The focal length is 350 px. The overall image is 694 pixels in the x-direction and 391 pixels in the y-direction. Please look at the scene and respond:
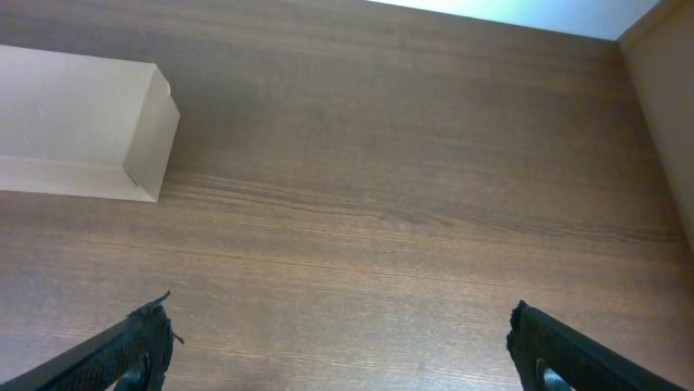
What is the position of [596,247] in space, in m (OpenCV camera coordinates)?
(0.362, 0.076, 0.499)

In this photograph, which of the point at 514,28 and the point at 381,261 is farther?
the point at 514,28

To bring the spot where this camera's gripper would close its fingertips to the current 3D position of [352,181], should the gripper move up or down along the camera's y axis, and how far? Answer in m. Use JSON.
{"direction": "up", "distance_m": 0.052}

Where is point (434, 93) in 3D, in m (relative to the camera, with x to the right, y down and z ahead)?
(0.147, -0.163, 0.571)

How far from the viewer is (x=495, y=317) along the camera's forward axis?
438mm

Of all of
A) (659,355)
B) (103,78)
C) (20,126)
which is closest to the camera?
(20,126)

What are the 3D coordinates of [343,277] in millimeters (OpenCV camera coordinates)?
(-1, 102, 433)

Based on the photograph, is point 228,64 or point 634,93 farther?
point 634,93

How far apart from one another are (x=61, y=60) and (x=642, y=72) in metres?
0.905

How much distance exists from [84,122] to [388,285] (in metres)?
0.381

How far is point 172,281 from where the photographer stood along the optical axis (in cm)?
40.4

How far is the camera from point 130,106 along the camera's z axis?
37.3 centimetres

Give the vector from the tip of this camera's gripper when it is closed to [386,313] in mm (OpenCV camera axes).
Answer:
(51, 108, 327)

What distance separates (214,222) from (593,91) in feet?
2.218

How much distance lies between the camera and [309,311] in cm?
41.1

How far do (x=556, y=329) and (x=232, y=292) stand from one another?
38.4cm

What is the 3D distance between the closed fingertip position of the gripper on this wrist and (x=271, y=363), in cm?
33.5

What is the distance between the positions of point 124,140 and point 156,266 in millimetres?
149

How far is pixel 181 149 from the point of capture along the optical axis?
47.2 centimetres

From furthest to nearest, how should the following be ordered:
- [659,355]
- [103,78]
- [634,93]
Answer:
1. [634,93]
2. [659,355]
3. [103,78]

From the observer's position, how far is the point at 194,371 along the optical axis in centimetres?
37.0

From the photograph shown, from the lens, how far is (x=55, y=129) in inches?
13.86

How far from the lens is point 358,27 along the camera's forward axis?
609 millimetres

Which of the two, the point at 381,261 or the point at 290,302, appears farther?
the point at 381,261

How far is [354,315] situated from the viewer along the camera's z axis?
41.6 centimetres

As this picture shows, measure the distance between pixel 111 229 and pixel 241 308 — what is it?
185 mm

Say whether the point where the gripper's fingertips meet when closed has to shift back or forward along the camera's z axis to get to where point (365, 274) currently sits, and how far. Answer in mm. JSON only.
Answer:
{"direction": "forward", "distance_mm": 343}
